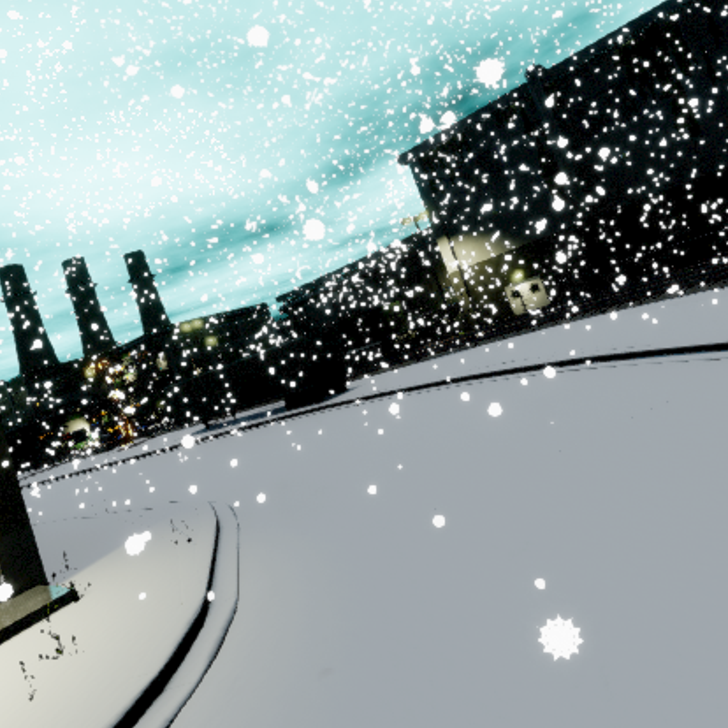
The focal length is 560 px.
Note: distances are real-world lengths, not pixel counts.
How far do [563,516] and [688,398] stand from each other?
452 cm

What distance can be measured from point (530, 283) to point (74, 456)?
60566 mm

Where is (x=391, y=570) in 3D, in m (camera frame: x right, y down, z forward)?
(0.36, 2.64, 7.85)

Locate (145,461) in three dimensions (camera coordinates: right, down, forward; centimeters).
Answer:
(-1336, 569, 3567)

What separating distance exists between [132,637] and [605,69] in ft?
133

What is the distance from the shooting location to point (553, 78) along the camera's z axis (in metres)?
36.3

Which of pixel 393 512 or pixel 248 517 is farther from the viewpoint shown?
pixel 248 517

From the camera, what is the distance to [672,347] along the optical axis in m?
13.4

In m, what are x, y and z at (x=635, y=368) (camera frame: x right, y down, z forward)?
(6.68, 0.03, 13.93)

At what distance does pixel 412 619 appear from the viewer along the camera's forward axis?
21.3 ft

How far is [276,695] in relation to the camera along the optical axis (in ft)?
19.9

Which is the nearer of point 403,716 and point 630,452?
point 403,716

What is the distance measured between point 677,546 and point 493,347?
71.1ft

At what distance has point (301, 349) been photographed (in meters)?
30.1

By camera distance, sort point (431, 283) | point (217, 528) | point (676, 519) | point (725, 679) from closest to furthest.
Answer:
1. point (725, 679)
2. point (676, 519)
3. point (217, 528)
4. point (431, 283)

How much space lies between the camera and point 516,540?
290 inches

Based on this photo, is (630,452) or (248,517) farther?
(248,517)

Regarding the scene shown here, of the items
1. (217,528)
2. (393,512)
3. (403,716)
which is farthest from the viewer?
(217,528)

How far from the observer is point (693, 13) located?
31443mm

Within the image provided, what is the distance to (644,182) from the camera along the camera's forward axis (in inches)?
1410

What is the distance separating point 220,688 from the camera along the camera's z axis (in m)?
6.56

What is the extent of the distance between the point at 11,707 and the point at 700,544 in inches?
314

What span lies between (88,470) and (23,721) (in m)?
39.7
